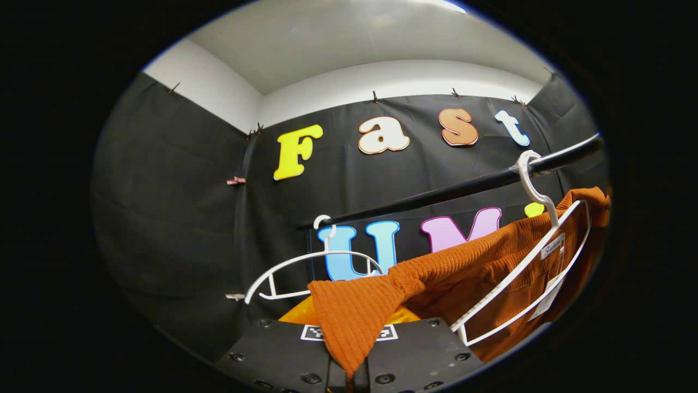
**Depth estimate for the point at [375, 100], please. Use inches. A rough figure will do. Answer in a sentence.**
In this image, the depth of the point at [375, 100] is roughly 32 inches.

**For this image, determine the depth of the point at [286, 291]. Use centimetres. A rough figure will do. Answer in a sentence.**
Measured from the camera, the point at [286, 291] is 66 centimetres away.

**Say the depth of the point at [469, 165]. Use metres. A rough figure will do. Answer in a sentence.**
Measured from the camera, the point at [469, 165] is 0.58 metres away.

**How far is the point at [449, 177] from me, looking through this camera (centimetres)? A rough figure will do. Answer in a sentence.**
In camera coordinates, the point at [449, 177] has a depth of 60 centimetres.

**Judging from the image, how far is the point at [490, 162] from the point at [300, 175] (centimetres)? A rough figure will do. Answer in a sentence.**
In the real scene, the point at [490, 162] and the point at [300, 175] are separated by 89 centimetres, point to point.

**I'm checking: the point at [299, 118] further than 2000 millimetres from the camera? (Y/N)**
N

